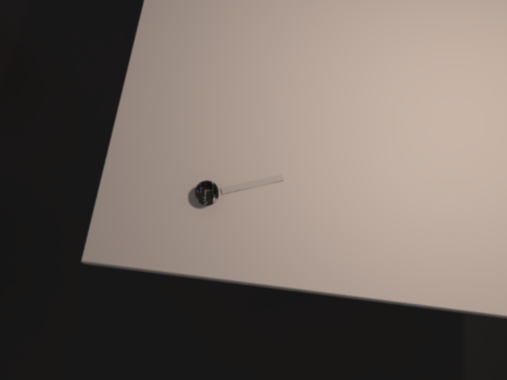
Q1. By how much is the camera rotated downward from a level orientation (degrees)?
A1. Approximately 71 degrees

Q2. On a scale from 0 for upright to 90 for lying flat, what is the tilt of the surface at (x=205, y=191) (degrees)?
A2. Approximately 90 degrees

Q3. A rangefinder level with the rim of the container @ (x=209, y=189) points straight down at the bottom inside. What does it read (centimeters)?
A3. Approximately 1.7 cm

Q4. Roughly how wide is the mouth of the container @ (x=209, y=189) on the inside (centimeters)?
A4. Approximately 4.3 cm

